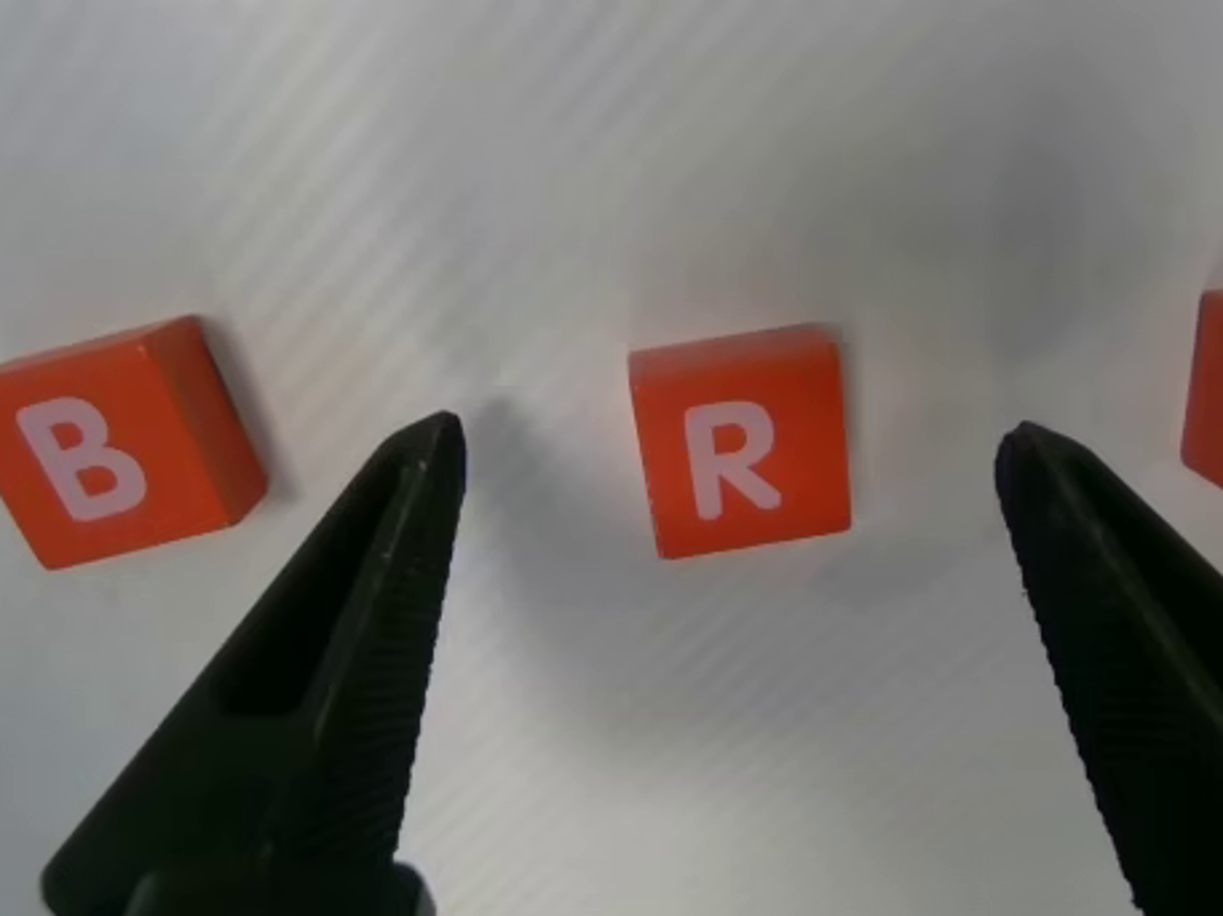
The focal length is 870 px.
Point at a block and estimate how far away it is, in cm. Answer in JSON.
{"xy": [97, 424], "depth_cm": 11.8}
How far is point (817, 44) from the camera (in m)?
0.118
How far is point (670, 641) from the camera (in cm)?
15.2
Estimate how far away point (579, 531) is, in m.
0.143
